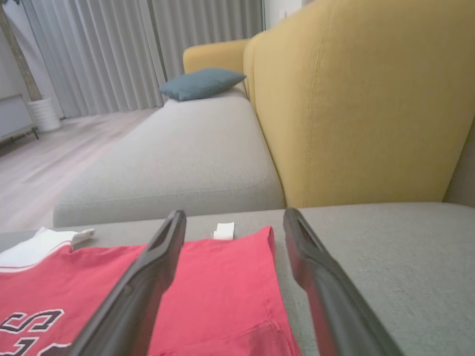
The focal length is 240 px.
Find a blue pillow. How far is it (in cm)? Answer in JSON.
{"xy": [199, 84], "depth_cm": 148.6}
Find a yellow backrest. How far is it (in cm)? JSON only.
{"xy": [366, 68], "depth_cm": 35.2}
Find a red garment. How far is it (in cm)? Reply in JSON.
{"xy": [14, 313], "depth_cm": 24.3}
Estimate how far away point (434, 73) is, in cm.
35.0
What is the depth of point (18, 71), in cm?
280.4
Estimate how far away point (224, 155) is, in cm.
63.6
